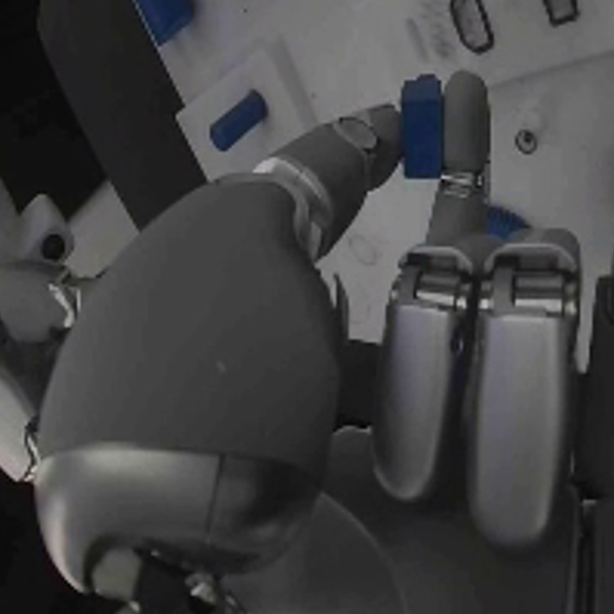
The straight-line distance between the surface at (128, 100) and the surface at (547, 13) is 43.6 cm.
The depth of the surface at (553, 180) is 16.2 cm.
From the camera, the surface at (377, 269) is more distant than the surface at (535, 128) by 14.6 cm.
The depth at the surface at (547, 13) is 11.4 cm.
The surface at (414, 217) sits 23.7 cm from the camera.
The z-distance from the camera to the surface at (128, 100) is 42.3 cm.
The surface at (84, 4) lies at roughly 37.6 cm from the camera.
